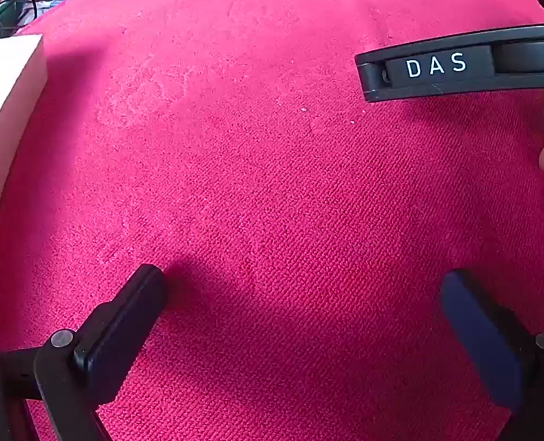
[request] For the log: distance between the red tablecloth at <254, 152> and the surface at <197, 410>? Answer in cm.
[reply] ~10.7 cm
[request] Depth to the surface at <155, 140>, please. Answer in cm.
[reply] ~15.3 cm
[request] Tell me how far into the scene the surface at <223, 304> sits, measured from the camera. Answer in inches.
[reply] ~4.5 in
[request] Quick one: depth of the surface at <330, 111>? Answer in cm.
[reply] ~15.4 cm
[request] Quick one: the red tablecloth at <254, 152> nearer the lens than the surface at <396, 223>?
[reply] No
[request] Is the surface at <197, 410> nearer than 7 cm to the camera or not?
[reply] No
